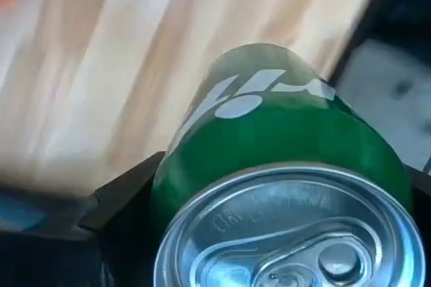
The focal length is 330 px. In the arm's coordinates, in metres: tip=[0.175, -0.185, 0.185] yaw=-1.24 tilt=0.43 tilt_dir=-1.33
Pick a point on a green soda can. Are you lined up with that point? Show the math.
Green soda can: at (284, 143)
Spot straight below the gripper: (271, 166)
Gap right in the picture: about -0.016 m (measured in the arm's xy plane; from this camera angle, the point appears right of the landing spot)
Gap up in the picture: about 0.028 m
Picture right, in the arm's axes = (cos(yaw), sin(yaw)) = (cos(-1.24), sin(-1.24)) = (0.325, -0.946)
Picture up, in the arm's axes = (-sin(yaw), cos(yaw)) = (0.946, 0.325)
Move = gap right * picture right + gap up * picture up = -0.016 * (0.325, -0.946) + 0.028 * (0.946, 0.325) = (0.021, 0.024) m
New position = tip + move = (0.175, -0.185) + (0.021, 0.024) = (0.196, -0.161) m
Distance to move = sqrt(0.021^2 + 0.024^2) = 0.032 m
Lined up (within 0.02 m)? 0.032 >= 0.02, so no
